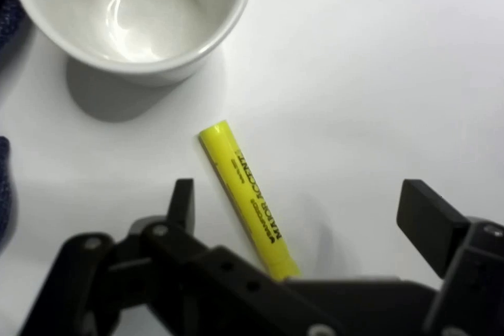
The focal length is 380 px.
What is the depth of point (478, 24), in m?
0.260
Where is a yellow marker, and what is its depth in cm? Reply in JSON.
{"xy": [248, 200], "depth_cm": 22.6}
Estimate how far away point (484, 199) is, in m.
0.261
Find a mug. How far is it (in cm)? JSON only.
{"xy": [135, 22], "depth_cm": 23.1}
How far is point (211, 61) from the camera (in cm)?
24.0
